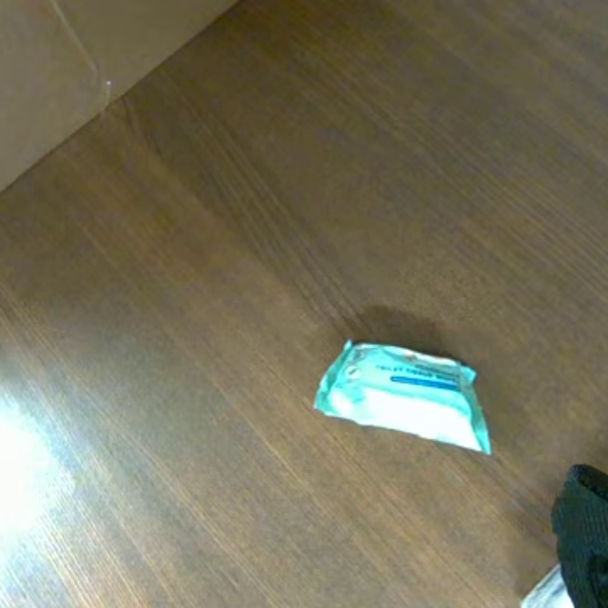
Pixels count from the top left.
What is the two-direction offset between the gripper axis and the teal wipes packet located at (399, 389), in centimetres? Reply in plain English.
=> In the gripper's own frame, pointing the fingers straight at the teal wipes packet located at (399, 389) calls for a shift of 7.8 cm right and 15.3 cm down.
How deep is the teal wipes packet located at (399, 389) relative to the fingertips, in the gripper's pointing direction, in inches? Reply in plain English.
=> Along the tool axis, the teal wipes packet located at (399, 389) sits beyond the tool tip by 10.0 in.
